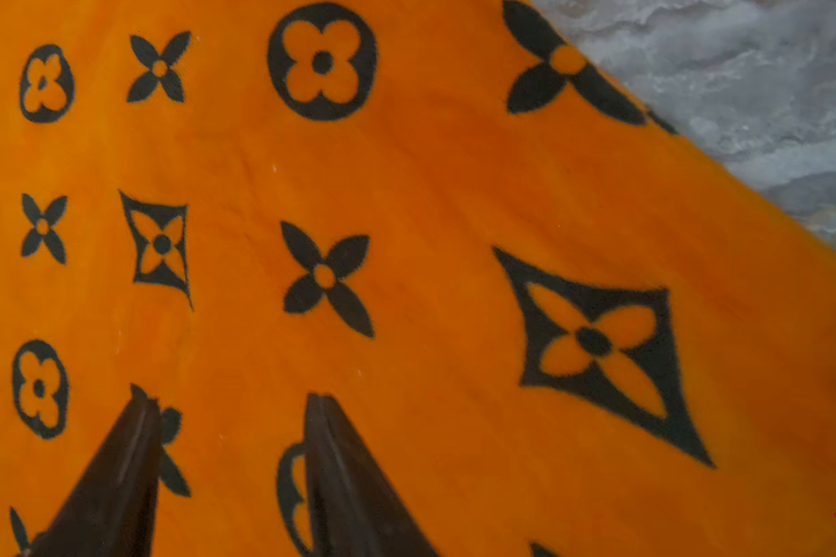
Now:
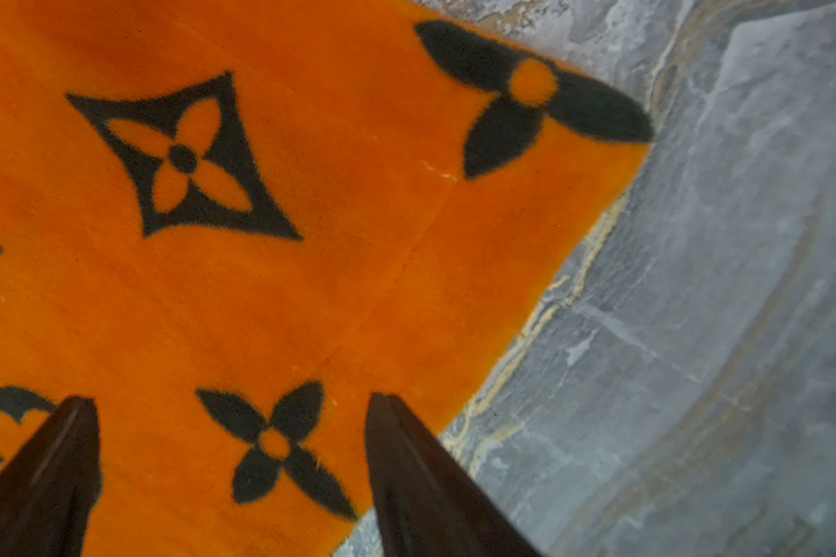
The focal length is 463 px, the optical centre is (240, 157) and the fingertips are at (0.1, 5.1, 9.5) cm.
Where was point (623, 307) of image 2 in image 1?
out of view
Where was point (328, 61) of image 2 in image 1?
[794, 324]
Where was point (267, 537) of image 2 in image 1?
out of view
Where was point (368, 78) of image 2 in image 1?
[835, 359]
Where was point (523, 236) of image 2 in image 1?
out of view
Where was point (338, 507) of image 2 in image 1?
out of view
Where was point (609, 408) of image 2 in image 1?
out of view
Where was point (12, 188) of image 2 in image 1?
[404, 294]
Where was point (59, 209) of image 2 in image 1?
[442, 328]
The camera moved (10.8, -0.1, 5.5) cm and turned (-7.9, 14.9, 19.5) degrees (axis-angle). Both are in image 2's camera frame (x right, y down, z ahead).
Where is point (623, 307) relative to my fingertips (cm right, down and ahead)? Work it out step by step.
Match in image 1: out of view, so can't triangulate
Estimated depth ≈ 12.9 cm
Right of the camera ≈ 10.7 cm
Down from the camera ≈ 3.9 cm
Offset = (right, down, depth) − fingertips = (10.7, 3.9, 12.9) − (0.1, 5.1, 9.5) = (10.6, -1.2, 3.4) cm
Would the fingertips close on that exact spot? no
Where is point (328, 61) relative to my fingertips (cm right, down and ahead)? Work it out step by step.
Match in image 1: (794, 324)
Lens distortion: small
Without the rotation = (794, 324) rotated by (7.9, -14.9, -19.5) degrees = (571, 97)
Shift in x = 571 − 328 = 243 px
Pixels from centre = 571 − 240 = 331 px
Depth = (focal length × move right − pixels from centre × move ahead) ÷ shift = (463 × 10.8 − 331 × 5.5) ÷ 243 = (5000.4 − 1820.5) ÷ 243 = 3179.9 ÷ 243 = 13.1 cm
Right of the camera ≈ 2.5 cm
Down from the camera ≈ -2.5 cm
Offset = (right, down, depth) − fingertips = (2.5, -2.5, 13.1) − (0.1, 5.1, 9.5) = (2.4, -7.6, 3.6) cm
Would the fingertips close on that exact spot? no
